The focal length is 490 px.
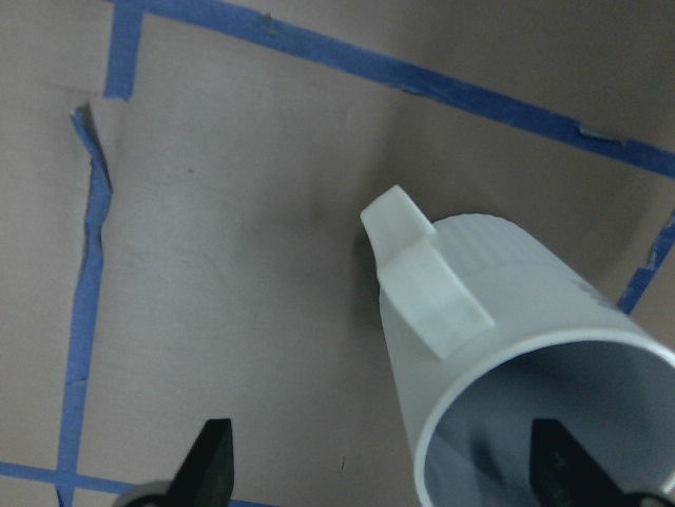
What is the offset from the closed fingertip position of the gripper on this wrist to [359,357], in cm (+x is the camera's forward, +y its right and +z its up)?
(7.5, -0.3, 0.8)

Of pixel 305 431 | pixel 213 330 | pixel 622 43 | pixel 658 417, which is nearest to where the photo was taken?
pixel 658 417

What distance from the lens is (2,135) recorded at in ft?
0.601

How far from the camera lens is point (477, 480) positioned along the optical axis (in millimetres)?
170

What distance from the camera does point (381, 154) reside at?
0.195 metres

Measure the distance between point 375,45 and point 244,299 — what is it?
11.8 cm

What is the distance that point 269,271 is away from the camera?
214mm

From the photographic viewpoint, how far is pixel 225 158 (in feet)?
0.630

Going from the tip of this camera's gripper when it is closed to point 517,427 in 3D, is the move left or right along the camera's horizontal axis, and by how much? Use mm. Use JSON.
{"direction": "right", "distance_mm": 58}

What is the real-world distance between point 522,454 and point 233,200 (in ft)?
0.489

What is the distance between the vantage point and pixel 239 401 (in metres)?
0.242

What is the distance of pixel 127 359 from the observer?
0.227 meters

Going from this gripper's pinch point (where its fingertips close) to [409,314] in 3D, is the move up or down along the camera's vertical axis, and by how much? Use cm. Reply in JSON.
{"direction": "up", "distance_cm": 4.2}

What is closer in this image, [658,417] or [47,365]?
[658,417]

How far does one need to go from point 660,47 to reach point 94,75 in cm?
21.1

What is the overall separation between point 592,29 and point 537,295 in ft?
0.362

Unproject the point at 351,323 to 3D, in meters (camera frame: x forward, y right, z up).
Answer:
(0.227, 0.005, -0.032)

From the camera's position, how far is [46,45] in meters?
0.172

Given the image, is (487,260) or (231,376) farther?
(231,376)

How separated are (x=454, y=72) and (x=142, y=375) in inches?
7.53

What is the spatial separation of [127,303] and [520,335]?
0.167 m

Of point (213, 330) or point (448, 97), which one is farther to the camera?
point (213, 330)

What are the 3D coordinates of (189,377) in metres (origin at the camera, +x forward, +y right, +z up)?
(0.234, -0.072, -0.058)

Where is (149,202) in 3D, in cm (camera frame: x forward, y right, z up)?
(19.7, -7.7, 2.1)

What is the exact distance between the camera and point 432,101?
18.8 cm

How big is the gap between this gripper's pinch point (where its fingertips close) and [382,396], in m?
0.087

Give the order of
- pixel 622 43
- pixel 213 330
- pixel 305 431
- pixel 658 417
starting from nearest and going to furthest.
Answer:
pixel 658 417 → pixel 622 43 → pixel 213 330 → pixel 305 431
